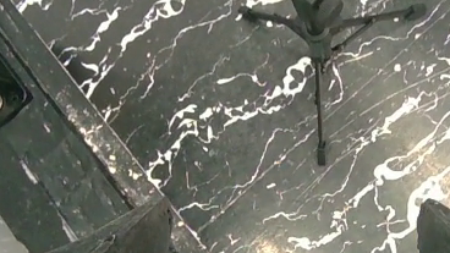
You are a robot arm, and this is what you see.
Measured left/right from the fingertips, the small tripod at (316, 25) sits 1.5 centimeters right.
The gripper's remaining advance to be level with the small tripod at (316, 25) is 21.0 centimeters.
